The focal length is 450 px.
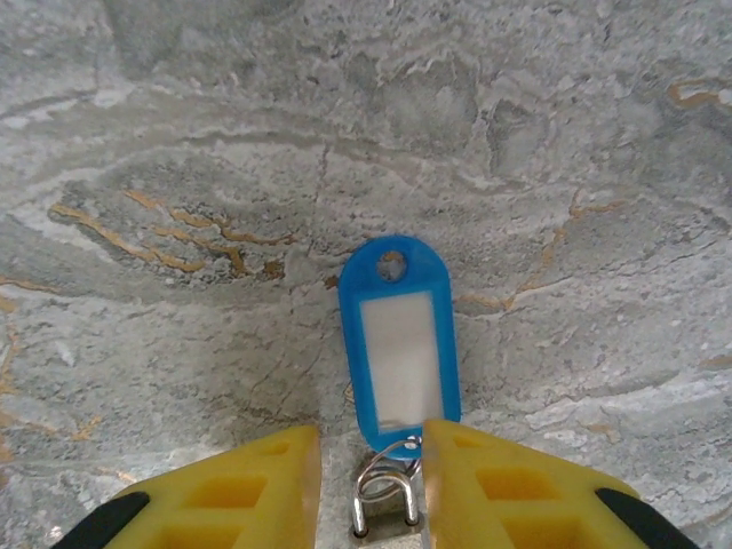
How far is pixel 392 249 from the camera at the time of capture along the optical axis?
3.39 inches

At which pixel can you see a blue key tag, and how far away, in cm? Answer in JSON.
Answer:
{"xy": [399, 348], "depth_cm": 9.4}

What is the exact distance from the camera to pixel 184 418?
0.092 metres

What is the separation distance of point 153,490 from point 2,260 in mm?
49

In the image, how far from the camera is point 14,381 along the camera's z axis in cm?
8.4

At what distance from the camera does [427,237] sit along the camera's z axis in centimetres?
8.8

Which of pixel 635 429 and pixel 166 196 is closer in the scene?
pixel 166 196

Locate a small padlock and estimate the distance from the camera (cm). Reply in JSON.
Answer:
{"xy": [383, 520], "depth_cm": 10.6}

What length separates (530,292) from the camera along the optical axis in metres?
0.095

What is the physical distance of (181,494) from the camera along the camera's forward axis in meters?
0.065

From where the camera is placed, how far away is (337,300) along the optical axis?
8.9cm

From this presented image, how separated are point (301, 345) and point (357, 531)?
5.0 cm

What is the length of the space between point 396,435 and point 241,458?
1.42 inches

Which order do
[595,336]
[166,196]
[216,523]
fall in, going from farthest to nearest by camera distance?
[595,336] → [166,196] → [216,523]

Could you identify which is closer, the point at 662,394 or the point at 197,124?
the point at 197,124

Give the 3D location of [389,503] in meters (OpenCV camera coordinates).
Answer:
(0.005, 0.055, 0.106)

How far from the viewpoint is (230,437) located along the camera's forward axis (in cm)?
9.4

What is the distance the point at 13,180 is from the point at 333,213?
5.4 centimetres

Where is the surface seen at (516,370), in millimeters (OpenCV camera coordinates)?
(33, 21, 100)
